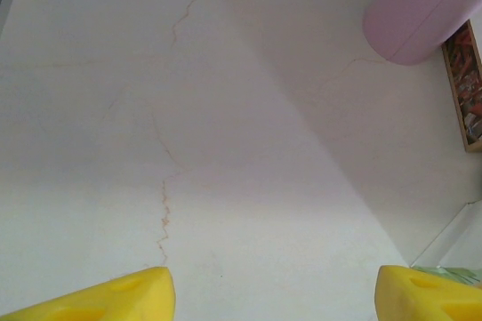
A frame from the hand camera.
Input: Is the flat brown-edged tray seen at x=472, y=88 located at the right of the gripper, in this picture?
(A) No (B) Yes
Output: B
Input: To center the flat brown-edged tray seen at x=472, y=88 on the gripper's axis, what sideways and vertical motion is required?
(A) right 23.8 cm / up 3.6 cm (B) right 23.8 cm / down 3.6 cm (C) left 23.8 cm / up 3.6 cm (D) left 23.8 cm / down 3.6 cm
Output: B
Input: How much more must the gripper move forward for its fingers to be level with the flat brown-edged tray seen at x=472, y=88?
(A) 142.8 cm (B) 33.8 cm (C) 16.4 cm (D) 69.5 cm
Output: B
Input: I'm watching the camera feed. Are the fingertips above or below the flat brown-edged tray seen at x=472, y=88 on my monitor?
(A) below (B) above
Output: A
